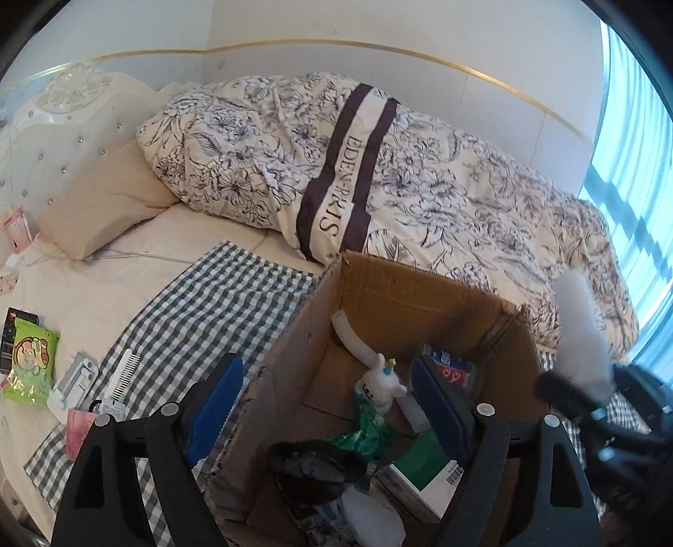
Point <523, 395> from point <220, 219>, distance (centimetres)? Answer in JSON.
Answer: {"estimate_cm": 63.7}
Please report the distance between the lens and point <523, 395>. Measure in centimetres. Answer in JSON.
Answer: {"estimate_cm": 17.5}
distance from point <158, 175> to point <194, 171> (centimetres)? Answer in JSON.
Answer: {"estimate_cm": 15.5}
